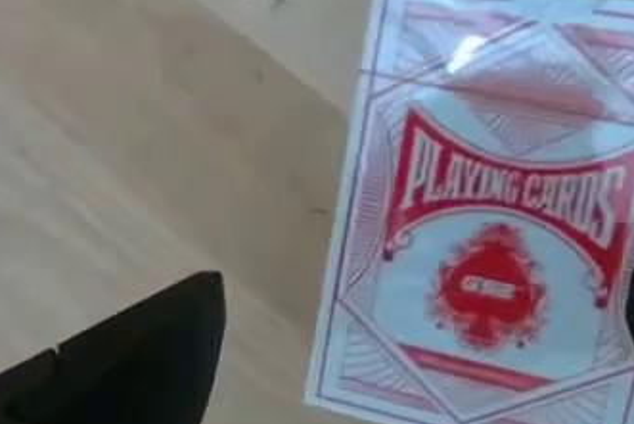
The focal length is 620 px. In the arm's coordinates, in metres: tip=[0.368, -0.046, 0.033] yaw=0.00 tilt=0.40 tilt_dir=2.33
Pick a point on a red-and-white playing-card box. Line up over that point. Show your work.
Red-and-white playing-card box: at (516, 213)
Where the gripper would land: (433, 282)
Offset right in the picture ≈ 0.015 m
Offset up in the picture ≈ 0.014 m
Picture right, in the arm's axes = (cos(yaw), sin(yaw)) = (cos(0.00), sin(0.00)) = (1.000, 0.000)
Picture up, in the arm's axes = (-sin(yaw), cos(yaw)) = (0.000, 1.000)
Move = offset right * picture right + offset up * picture up = 0.015 * (1.000, 0.000) + 0.014 * (0.000, 1.000) = (0.015, 0.014) m
Target = tip + move = (0.368, -0.046) + (0.015, 0.014) = (0.383, -0.032) m
Distance to move = sqrt(0.015^2 + 0.014^2) = 0.021 m
Lined up to begin with (within 0.02 m)? 0.021 >= 0.02, so no
